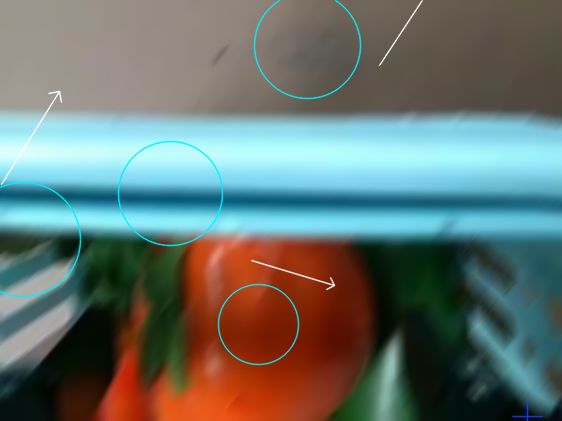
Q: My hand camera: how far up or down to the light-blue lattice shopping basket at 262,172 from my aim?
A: Looks like 0.060 m up.
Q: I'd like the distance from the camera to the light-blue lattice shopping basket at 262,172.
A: Maybe 0.064 m.
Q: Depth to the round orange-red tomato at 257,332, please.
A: That's 0.139 m.
